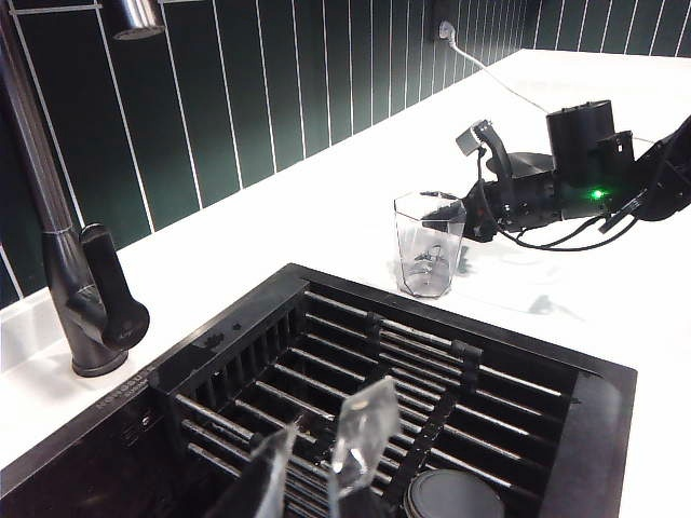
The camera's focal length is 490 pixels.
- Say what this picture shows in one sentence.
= A black robot arm reaches toward a clear cup on a white counter beside a black sink, with another gripper's clear-tipped fingers in the foreground.
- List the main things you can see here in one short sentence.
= A black sink with a rack, a black faucet, a clear cup, a robot arm, a white counter, a tiled wall and a plugged-in cable are in view.
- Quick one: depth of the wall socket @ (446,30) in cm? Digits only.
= 112.1
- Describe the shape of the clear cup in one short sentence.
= It is a tall cup with flat, faceted sides that narrows toward the bottom.
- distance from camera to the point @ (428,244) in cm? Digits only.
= 52.8
